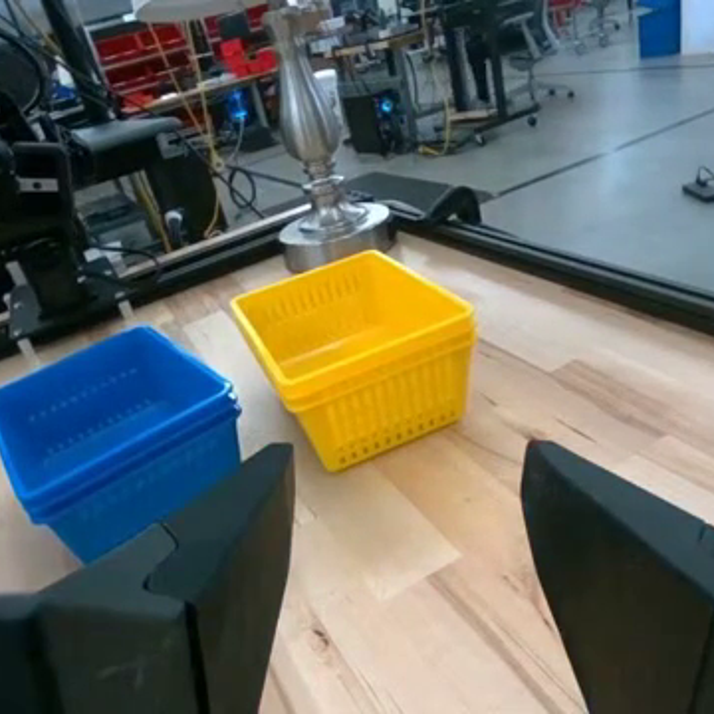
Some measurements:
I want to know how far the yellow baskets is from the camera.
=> Approx. 323 mm
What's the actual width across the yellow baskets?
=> Approx. 117 mm
